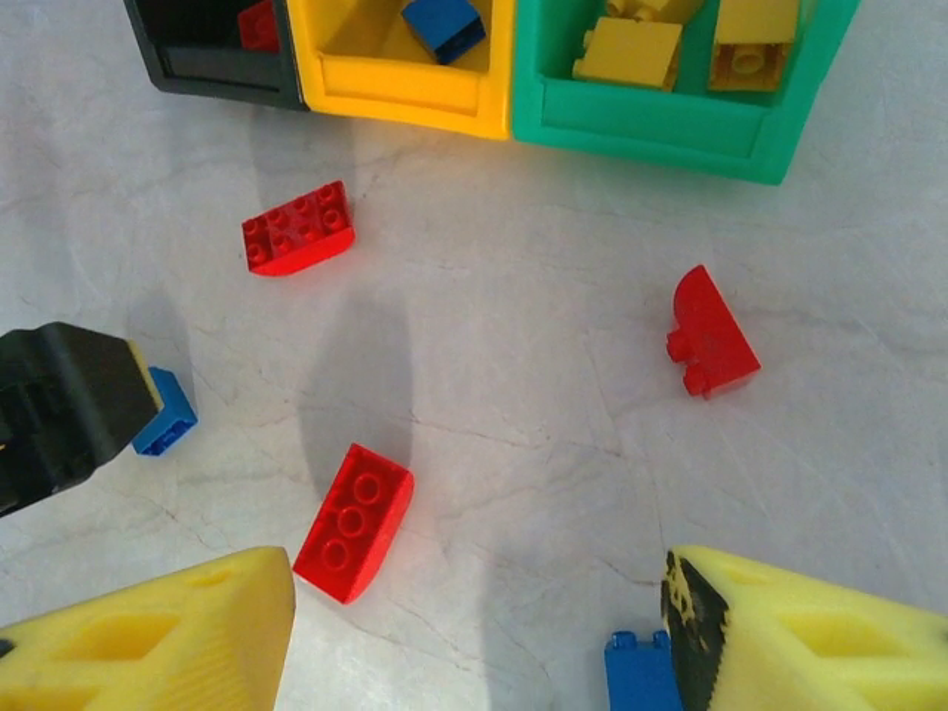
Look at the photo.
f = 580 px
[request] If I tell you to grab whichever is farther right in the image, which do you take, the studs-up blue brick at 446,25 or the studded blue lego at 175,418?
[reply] the studs-up blue brick
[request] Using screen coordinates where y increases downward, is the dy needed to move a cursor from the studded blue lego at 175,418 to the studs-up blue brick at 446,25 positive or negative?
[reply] negative
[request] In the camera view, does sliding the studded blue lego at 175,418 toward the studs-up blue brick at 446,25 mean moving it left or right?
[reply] right
